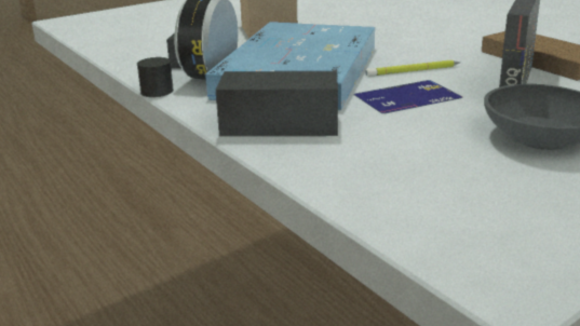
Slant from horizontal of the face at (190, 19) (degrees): 52°
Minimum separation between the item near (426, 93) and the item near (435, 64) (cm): 3cm
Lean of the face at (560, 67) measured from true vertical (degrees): 0°
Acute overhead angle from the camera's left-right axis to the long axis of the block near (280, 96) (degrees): 3°
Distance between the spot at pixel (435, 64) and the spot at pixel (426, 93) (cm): 7cm
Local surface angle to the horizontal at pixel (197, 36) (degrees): 73°
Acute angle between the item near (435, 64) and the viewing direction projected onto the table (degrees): 77°
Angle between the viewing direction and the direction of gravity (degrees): 63°
